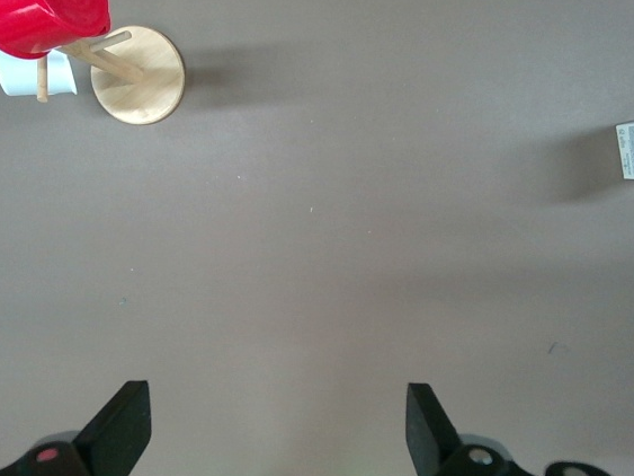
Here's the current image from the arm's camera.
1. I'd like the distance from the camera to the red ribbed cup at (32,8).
28.6 cm from the camera.
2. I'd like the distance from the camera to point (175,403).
65.9 cm from the camera.
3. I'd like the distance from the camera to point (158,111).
57.8 cm from the camera.
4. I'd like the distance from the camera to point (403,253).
61.0 cm from the camera.
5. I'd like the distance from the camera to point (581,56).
56.2 cm from the camera.
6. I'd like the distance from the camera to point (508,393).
64.1 cm from the camera.
